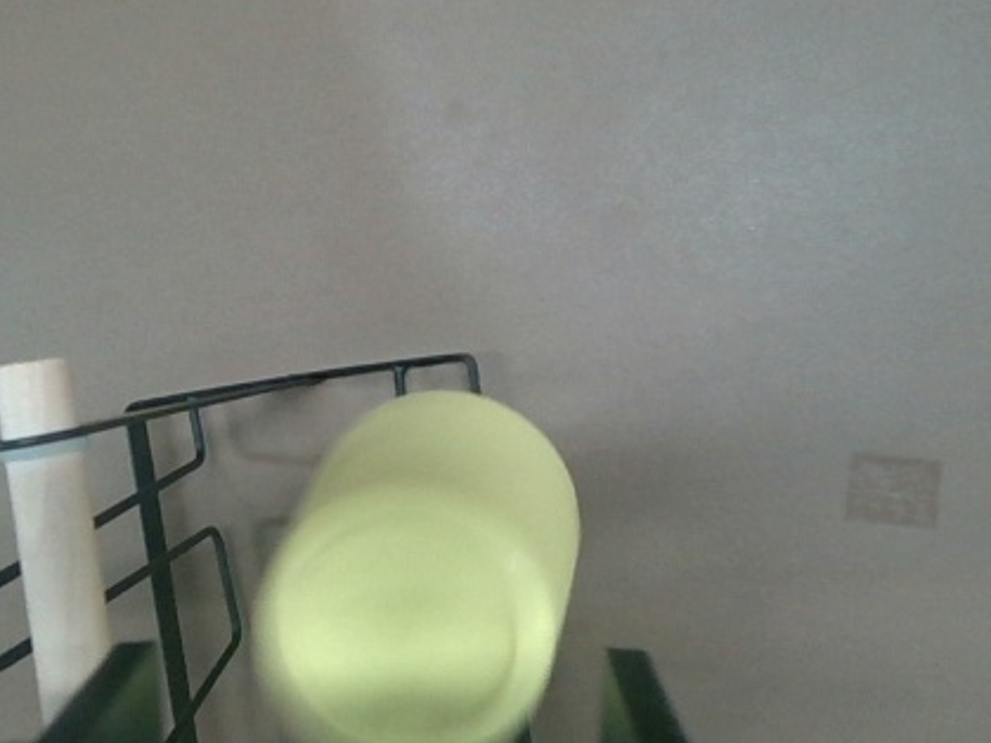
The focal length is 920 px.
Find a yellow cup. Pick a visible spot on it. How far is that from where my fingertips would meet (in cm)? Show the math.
Where the fingertips would meet: at (387, 682), depth ≈ 16.4 cm
Yellow cup: at (412, 599), depth ≈ 15.6 cm
Forward = object depth − fingertip depth = 15.6 − 16.4 = -0.8 cm
Right of the fingertips ≈ 0.5 cm
Down from the fingertips ≈ -1.7 cm
Distance = √(forward² + right² + down²) = √((-0.8)² + 0.5² + (-1.7)²) = 1.9 cm
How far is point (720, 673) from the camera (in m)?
0.321
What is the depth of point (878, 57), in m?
0.308
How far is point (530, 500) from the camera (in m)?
0.191
